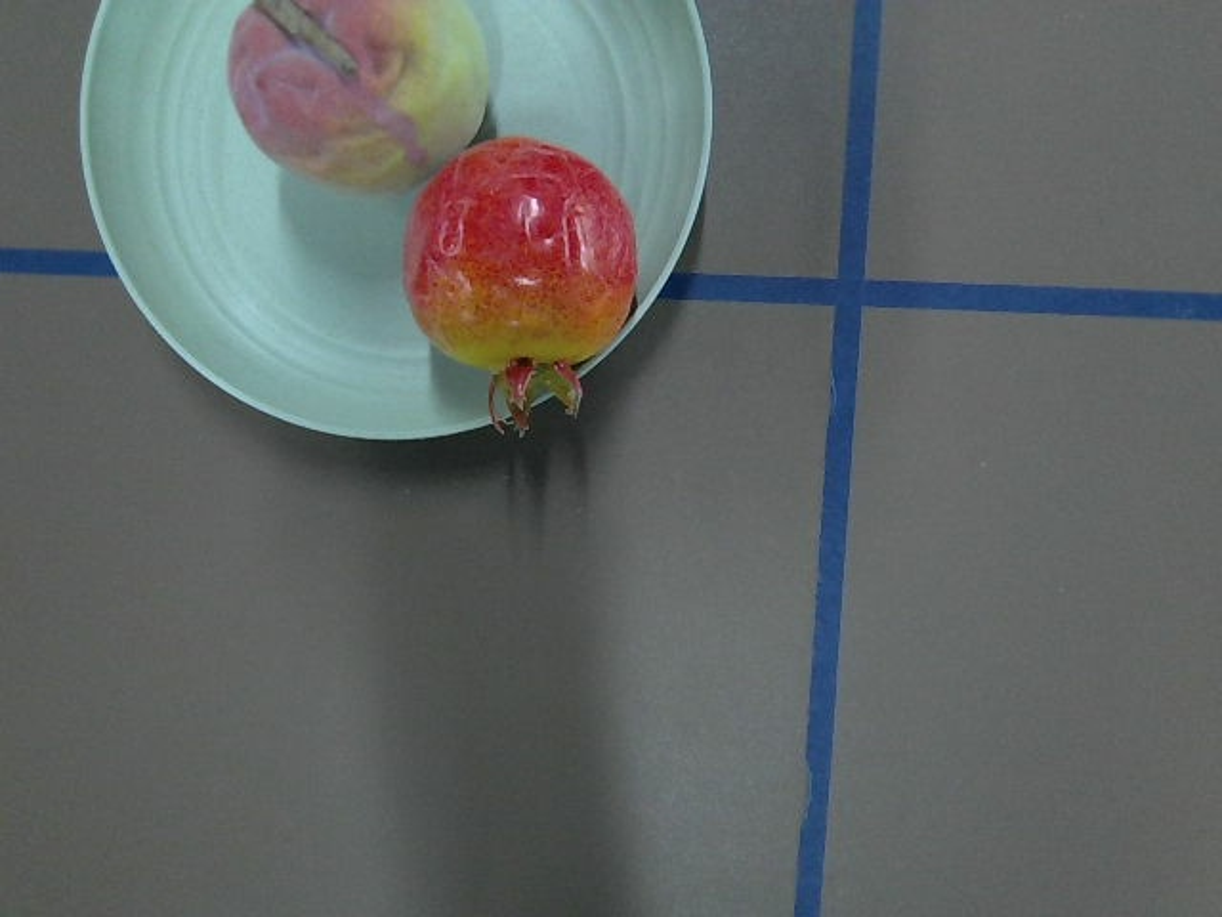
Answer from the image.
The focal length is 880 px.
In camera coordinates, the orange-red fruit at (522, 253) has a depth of 26.7 centimetres.
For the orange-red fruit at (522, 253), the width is 7.7 centimetres.
